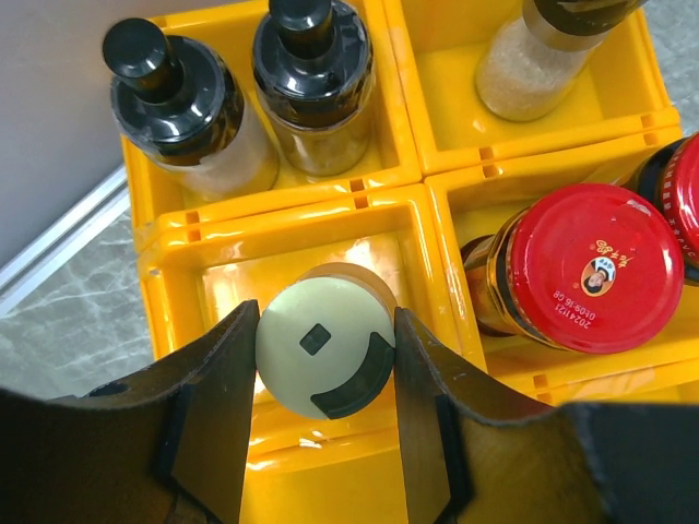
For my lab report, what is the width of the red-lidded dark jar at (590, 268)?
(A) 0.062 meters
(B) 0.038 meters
A
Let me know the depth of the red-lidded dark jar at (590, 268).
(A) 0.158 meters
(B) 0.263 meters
A
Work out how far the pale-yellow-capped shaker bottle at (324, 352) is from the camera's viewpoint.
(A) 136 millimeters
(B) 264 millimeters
A
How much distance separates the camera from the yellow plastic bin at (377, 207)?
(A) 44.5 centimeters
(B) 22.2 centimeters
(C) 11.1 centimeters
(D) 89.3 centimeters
B
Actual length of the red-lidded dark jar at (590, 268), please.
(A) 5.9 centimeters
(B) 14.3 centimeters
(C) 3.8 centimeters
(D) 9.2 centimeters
D
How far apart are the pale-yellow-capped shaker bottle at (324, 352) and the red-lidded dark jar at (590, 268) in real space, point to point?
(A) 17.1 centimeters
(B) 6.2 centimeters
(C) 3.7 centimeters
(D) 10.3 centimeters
D
